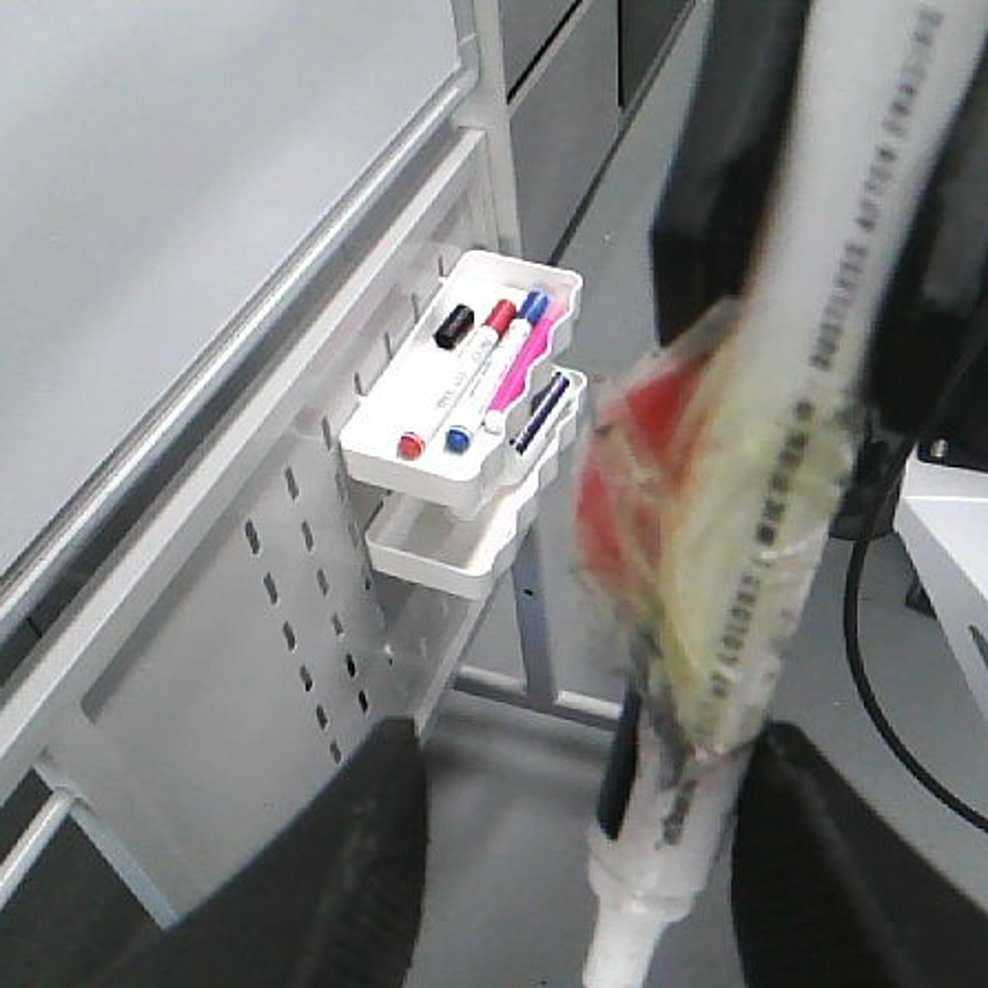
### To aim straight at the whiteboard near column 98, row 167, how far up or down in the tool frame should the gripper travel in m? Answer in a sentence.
The vertical component of the whiteboard near column 98, row 167's offset from the gripper axis, in the wrist image, is 0.041 m up.

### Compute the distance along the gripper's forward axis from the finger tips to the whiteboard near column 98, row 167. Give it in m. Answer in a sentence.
Along the tool axis, the whiteboard near column 98, row 167 sits beyond the tool tip by 0.309 m.

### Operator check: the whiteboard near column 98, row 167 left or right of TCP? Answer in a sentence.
To grasp the whiteboard near column 98, row 167, the jaws have to slide left.

